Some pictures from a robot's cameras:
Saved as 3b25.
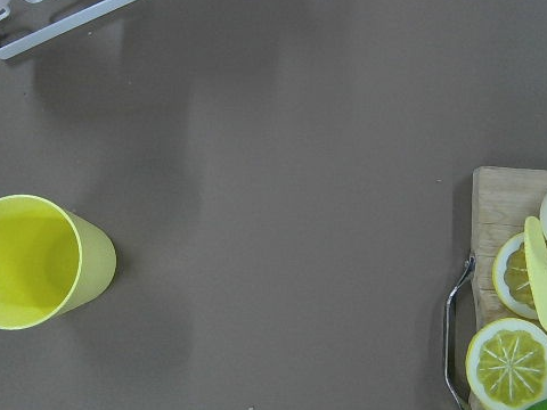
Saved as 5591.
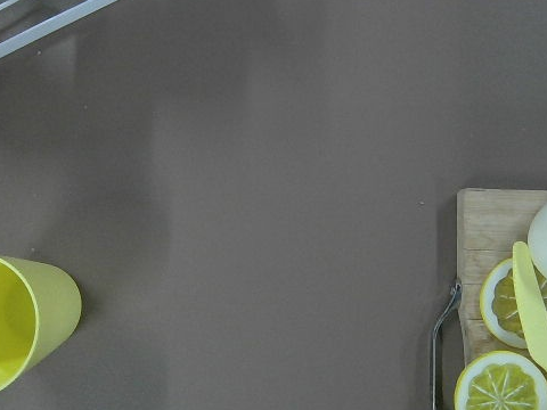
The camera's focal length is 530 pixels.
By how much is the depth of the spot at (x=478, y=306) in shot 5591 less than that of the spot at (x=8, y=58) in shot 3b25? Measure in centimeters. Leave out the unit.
8

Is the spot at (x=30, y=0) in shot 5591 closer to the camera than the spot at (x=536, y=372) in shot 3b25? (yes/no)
no

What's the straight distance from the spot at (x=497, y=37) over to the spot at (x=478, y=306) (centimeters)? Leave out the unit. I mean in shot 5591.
19

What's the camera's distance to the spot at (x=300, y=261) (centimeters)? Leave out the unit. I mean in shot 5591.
36

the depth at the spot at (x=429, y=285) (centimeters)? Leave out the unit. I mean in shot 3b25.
37

